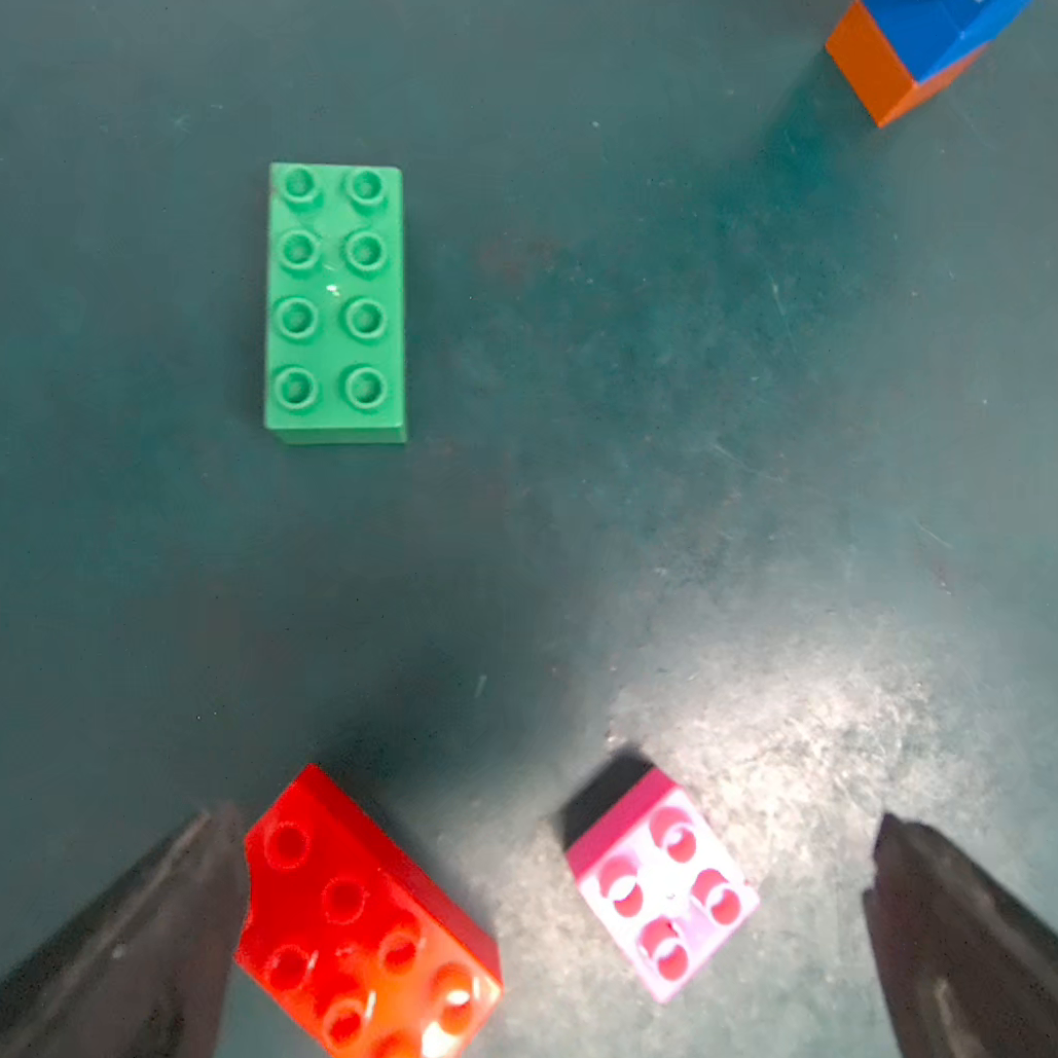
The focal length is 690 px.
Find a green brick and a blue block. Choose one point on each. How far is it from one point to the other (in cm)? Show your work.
Green brick: pixel (332, 206), depth ≈ 17.0 cm
Blue block: pixel (935, 22), depth ≈ 18.5 cm
Difference in the image plane ≈ 16.5 cm
Depth difference = 18.5 - 17.0 = 1.5 cm
Distance = sqrt(difference in the image plane^2 + depth difference^2) = sqrt(16.5^2 + 1.5^2) = 16.6 cm
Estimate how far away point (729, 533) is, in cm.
18.9
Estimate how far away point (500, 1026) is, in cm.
16.3
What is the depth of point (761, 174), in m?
0.207
